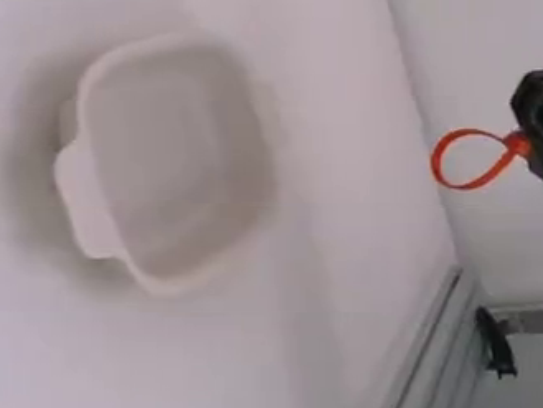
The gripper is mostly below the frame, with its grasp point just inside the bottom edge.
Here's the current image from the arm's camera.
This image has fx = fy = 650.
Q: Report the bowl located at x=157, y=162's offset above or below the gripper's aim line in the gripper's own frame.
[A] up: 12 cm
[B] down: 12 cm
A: [B] down: 12 cm
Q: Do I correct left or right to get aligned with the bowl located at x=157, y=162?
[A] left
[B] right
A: [A] left
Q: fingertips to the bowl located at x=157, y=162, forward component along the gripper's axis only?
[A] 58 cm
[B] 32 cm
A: [B] 32 cm
